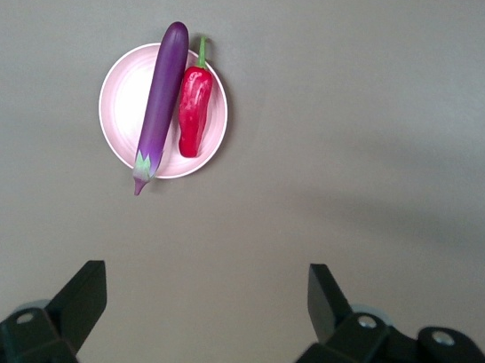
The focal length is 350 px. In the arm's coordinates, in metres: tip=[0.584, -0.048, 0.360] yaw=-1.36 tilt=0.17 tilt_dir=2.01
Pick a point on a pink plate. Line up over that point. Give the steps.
Pink plate: pixel (125, 106)
Going straight down, the gripper lands at: (262, 164)
Gap right in the picture ≈ -0.209 m
Gap up in the picture ≈ 0.091 m
Picture right, in the arm's axes = (cos(yaw), sin(yaw)) = (cos(-1.36), sin(-1.36)) = (0.209, -0.978)
Picture up, in the arm's axes = (-sin(yaw), cos(yaw)) = (0.978, 0.209)
Move = gap right × picture right + gap up × picture up = -0.209 × (0.209, -0.978) + 0.091 × (0.978, 0.209) = (0.045, 0.223) m
Target = tip + move = (0.584, -0.048) + (0.045, 0.223) = (0.629, 0.175) m
Distance to move = √(0.045² + 0.223²) = 0.227 m
Lined up already (within 0.02 m)? 0.227 ≥ 0.02, so no
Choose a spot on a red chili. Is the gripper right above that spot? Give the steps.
Red chili: pixel (194, 110)
Going straight down, the gripper lands at: (262, 164)
Gap right in the picture ≈ -0.087 m
Gap up in the picture ≈ 0.083 m
Picture right, in the arm's axes = (cos(yaw), sin(yaw)) = (cos(-1.36), sin(-1.36)) = (0.209, -0.978)
Picture up, in the arm's axes = (-sin(yaw), cos(yaw)) = (0.978, 0.209)
Move = gap right × picture right + gap up × picture up = -0.087 × (0.209, -0.978) + 0.083 × (0.978, 0.209) = (0.063, 0.102) m
Target = tip + move = (0.584, -0.048) + (0.063, 0.102) = (0.647, 0.054) m
Distance to move = √(0.063² + 0.102²) = 0.120 m
Lined up (within 0.02 m)? 0.120 ≥ 0.02, so no
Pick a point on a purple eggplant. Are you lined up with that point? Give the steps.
Purple eggplant: pixel (160, 97)
Going straight down, the gripper lands at: (262, 164)
Gap right in the picture ≈ -0.133 m
Gap up in the picture ≈ 0.102 m
Picture right, in the arm's axes = (cos(yaw), sin(yaw)) = (cos(-1.36), sin(-1.36)) = (0.209, -0.978)
Picture up, in the arm's axes = (-sin(yaw), cos(yaw)) = (0.978, 0.209)
Move = gap right × picture right + gap up × picture up = -0.133 × (0.209, -0.978) + 0.102 × (0.978, 0.209) = (0.072, 0.151) m
Target = tip + move = (0.584, -0.048) + (0.072, 0.151) = (0.656, 0.103) m
Distance to move = √(0.072² + 0.151²) = 0.167 m
Lined up (within 0.02 m)? 0.167 ≥ 0.02, so no
